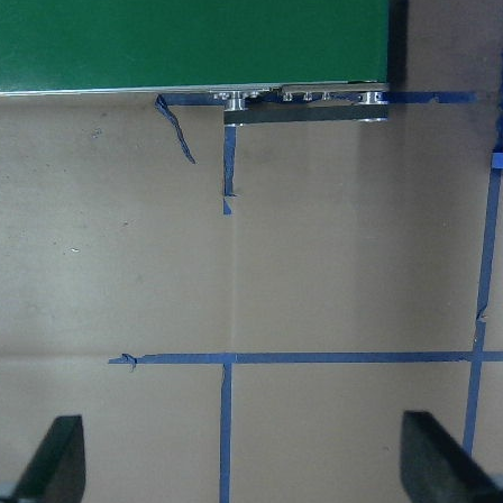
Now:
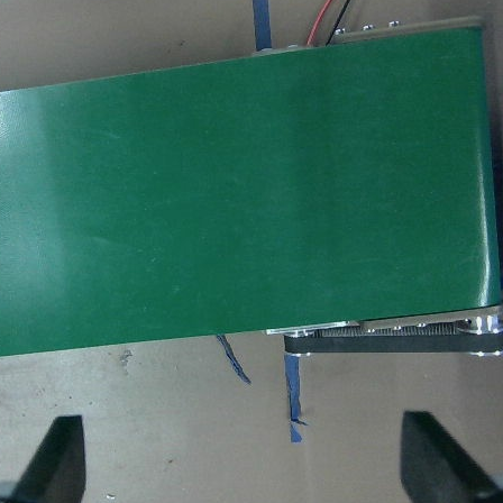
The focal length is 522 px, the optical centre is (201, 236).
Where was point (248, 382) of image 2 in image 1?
[193, 162]
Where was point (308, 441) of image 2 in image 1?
[236, 215]
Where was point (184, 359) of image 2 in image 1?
[144, 139]
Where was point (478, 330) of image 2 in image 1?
[367, 102]
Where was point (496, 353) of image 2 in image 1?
[378, 119]
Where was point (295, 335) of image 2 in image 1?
[232, 108]
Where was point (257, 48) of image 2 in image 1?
out of view
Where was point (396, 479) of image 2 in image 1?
[302, 250]
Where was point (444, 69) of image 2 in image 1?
out of view
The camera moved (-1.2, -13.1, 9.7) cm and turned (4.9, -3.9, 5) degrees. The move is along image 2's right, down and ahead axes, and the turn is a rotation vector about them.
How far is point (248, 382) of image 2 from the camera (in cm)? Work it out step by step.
Same point in image 1: (193, 162)
Lens distortion: small
Without the rotation = (193, 162) rotated by (-4.9, 3.9, -5) degrees = (224, 206)
Disparity in y = 206 - 382 = -176 px
Pixels from centre = 206 - 236 = -30 px
Depth = (focal length × move down - pixels from centre × move ahead) / disparity = (522 × (-13.1) - (-30) × 9.7) / (-176) = (-6838.2 - (-291)) / (-176) = -6547.2 / (-176) = 37.2 cm
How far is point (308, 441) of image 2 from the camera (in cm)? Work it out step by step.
Same point in image 1: (236, 215)
Lens distortion: small
Without the rotation = (236, 215) rotated by (-4.9, 3.9, -5) degrees = (272, 255)
Disparity in y = 255 - 441 = -186 px
Pixels from centre = 255 - 236 = 19 px
Depth = (focal length × move down - pixels from centre × move ahead) / disparity = (522 × (-13.1) - 19 × 9.7) / (-186) = (-6838.2 - 184.3) / (-186) = -7022.5 / (-186) = 37.8 cm
